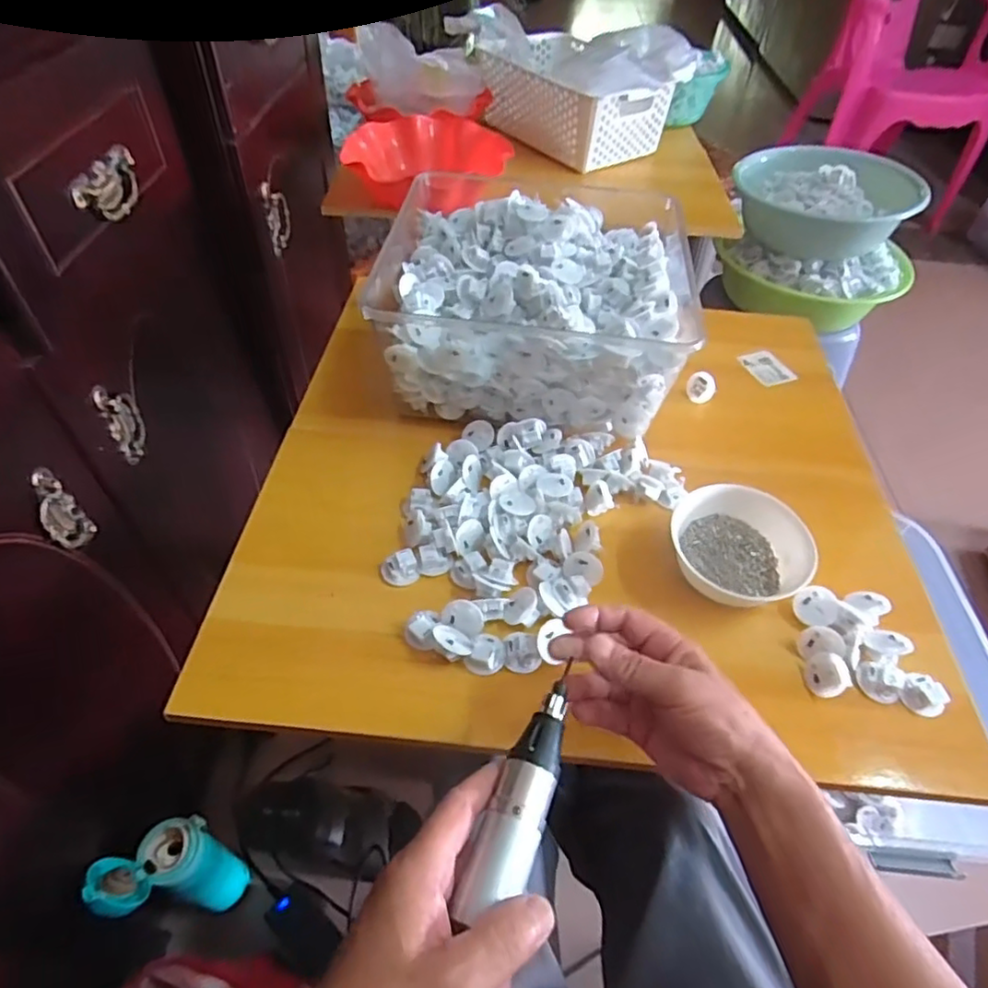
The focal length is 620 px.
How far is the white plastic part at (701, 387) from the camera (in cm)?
71.4
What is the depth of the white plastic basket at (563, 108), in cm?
102.7
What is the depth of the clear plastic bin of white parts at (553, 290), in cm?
69.7
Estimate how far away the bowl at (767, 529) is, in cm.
54.3
